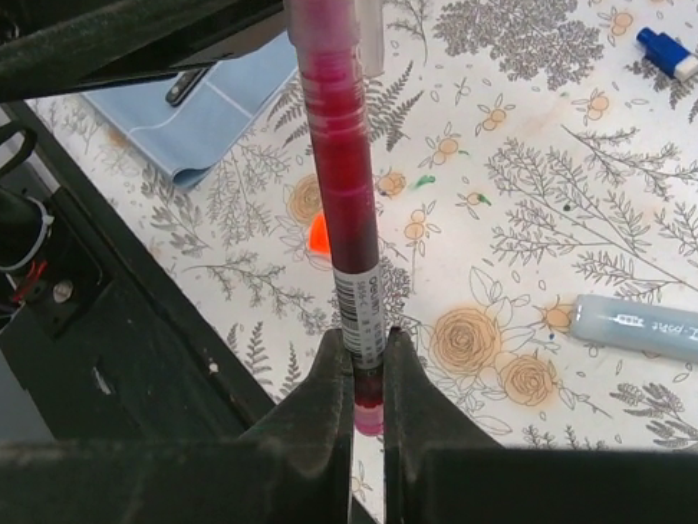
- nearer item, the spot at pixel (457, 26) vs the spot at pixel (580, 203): The spot at pixel (580, 203)
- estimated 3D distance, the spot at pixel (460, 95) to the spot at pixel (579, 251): 13.5cm
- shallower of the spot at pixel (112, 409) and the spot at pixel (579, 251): The spot at pixel (579, 251)
